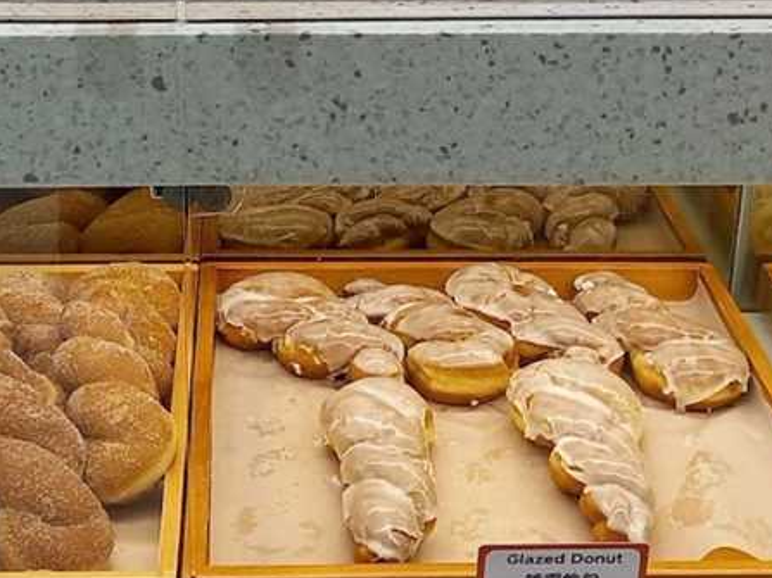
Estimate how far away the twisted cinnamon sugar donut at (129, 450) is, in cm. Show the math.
Edges: (120, 382), (120, 505)
Actual span ~ 11.1 cm
Span in pixels = 505 - 382 = 123 px
Focal length ~ 1430 px
Depth = focal length * actual span / span in pixels = 1430 * 11.1 / 123 = 129.0 cm
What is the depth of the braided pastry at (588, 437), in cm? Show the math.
Edges: (524, 366), (647, 541)
Actual span ~ 20.3 cm
Span in pixels = sqrt((647 - 524)**2 + (541 - 366)**2) = 214 px
Depth = focal length * actual span / span in pixels = 1430 * 20.3 / 214 = 135.6 cm
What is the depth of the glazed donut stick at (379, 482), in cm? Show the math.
Edges: (367, 377), (401, 563)
Actual span ~ 17.1 cm
Span in pixels = sqrt((401 - 367)**2 + (563 - 377)**2) = 189 px
Depth = focal length * actual span / span in pixels = 1430 * 17.1 / 189 = 129.4 cm
